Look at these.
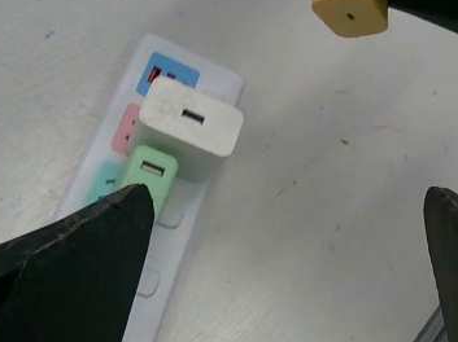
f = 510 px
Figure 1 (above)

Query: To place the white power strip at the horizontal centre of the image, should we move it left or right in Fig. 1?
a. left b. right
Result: b. right
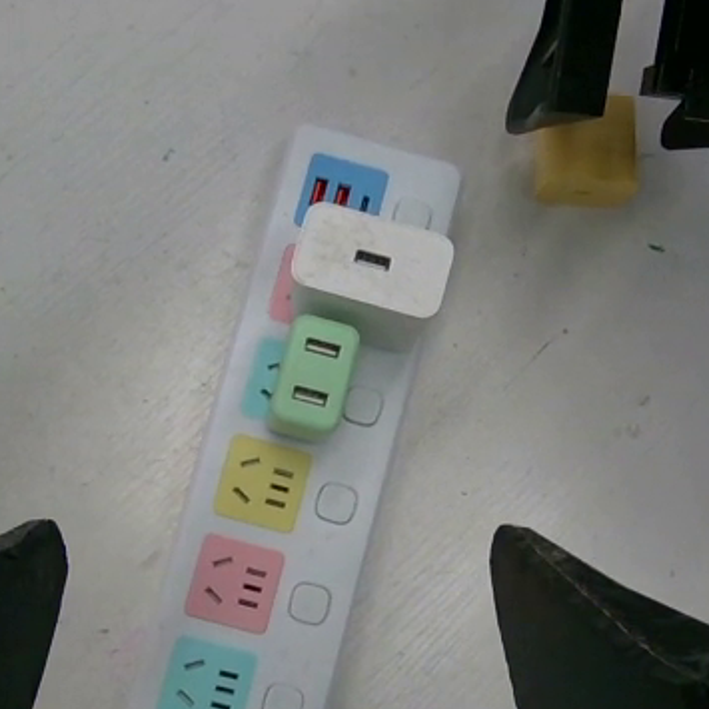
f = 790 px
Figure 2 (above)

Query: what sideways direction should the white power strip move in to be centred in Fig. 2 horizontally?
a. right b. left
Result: a. right
